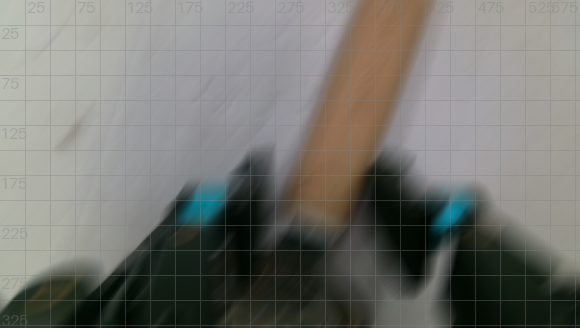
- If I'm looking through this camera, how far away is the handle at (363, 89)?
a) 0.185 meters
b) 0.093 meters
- b)
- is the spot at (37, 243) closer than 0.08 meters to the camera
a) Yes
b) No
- b)
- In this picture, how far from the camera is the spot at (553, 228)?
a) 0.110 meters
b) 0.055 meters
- a)
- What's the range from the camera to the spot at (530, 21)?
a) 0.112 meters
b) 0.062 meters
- a)
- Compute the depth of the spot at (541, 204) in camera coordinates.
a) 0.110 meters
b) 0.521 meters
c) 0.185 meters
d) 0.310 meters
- a)
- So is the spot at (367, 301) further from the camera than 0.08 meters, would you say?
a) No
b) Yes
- b)
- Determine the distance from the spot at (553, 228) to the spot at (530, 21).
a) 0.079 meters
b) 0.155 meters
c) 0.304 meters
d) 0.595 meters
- a)
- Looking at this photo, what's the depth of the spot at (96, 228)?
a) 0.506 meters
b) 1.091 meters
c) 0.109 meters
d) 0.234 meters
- c)
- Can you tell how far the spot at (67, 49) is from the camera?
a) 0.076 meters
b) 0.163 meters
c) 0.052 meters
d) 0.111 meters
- d)
